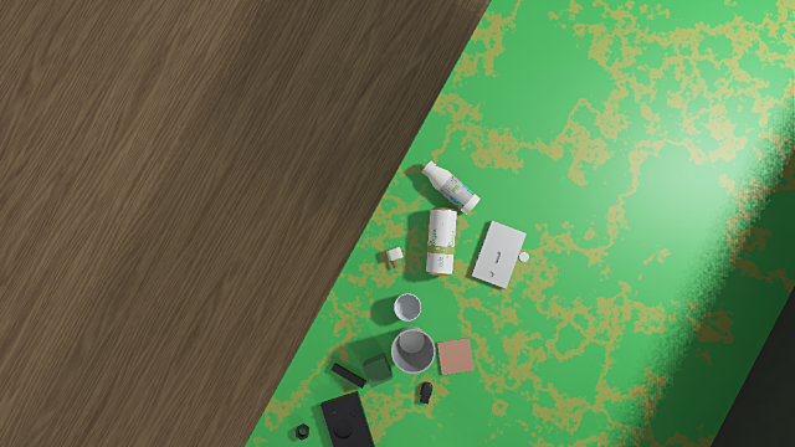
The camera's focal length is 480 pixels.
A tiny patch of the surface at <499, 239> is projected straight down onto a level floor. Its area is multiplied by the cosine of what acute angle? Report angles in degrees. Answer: 0
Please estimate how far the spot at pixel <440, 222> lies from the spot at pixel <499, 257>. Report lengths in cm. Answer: 15.0
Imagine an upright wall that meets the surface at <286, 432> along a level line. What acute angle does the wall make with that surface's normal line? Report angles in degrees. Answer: 0
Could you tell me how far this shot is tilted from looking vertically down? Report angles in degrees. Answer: 2
